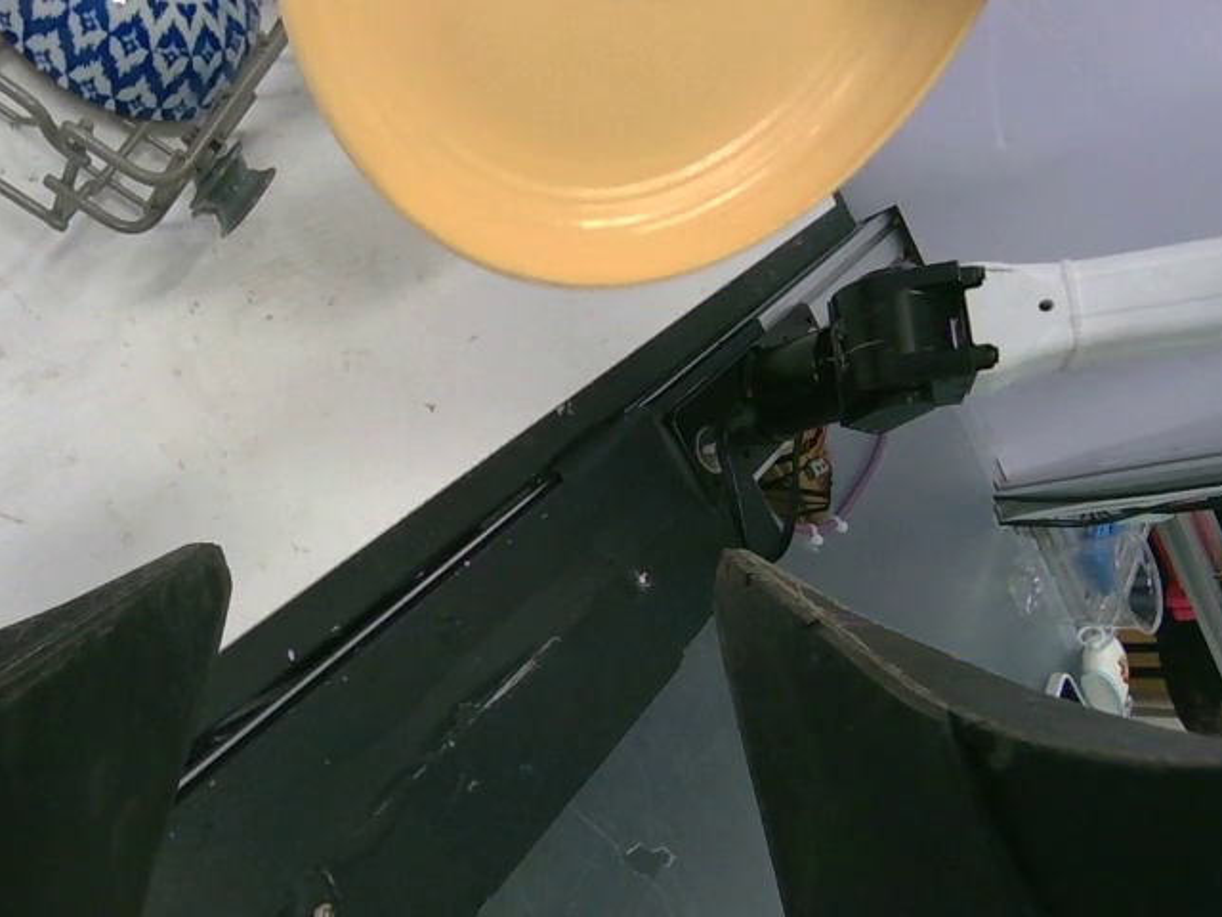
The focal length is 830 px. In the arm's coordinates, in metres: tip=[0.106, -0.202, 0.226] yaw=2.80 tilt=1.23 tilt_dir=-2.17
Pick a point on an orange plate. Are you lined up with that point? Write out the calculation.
Orange plate: pixel (600, 138)
Spot straight below the gripper: (151, 627)
Error right in the image ≈ 0.061 m
Error up in the image ≈ 0.133 m
Image right, in the arm's axes = (cos(yaw), sin(yaw)) = (cos(2.80), sin(2.80)) = (-0.942, 0.335)
Image up, in the arm's axes = (-sin(yaw), cos(yaw)) = (-0.335, -0.942)
Move = error right · image right + error up · image up = 0.061 · (-0.942, 0.335) + 0.133 · (-0.335, -0.942) = (-0.102, -0.105) m
Goal = tip + move = (0.106, -0.202) + (-0.102, -0.105) = (0.004, -0.307) m
Distance to move = √((-0.102)² + (-0.105)²) = 0.146 m
Lined up (within 0.02 m)? 0.146 ≥ 0.02, so no
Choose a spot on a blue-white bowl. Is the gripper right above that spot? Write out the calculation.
Blue-white bowl: pixel (146, 56)
Spot straight below the gripper: (151, 627)
Error right in the image ≈ -0.039 m
Error up in the image ≈ 0.217 m
Image right, in the arm's axes = (cos(yaw), sin(yaw)) = (cos(2.80), sin(2.80)) = (-0.942, 0.335)
Image up, in the arm's axes = (-sin(yaw), cos(yaw)) = (-0.335, -0.942)
Move = error right · image right + error up · image up = -0.039 · (-0.942, 0.335) + 0.217 · (-0.335, -0.942) = (-0.036, -0.217) m
Goal = tip + move = (0.106, -0.202) + (-0.036, -0.217) = (0.070, -0.419) m
Distance to move = √((-0.036)² + (-0.217)²) = 0.220 m
Lined up (within 0.02 m)? 0.220 ≥ 0.02, so no
